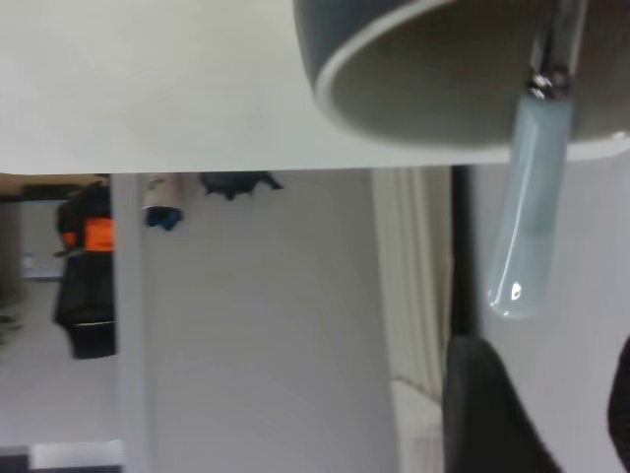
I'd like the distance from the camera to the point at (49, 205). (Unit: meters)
3.829 meters or so.
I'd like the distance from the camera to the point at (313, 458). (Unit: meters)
1.564 meters or so.
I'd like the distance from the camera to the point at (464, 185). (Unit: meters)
1.227 meters or so.
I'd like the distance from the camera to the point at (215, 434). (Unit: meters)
1.596 meters or so.
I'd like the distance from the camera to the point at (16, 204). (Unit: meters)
3.850 meters or so.
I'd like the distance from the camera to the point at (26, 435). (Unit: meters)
3.688 meters or so.
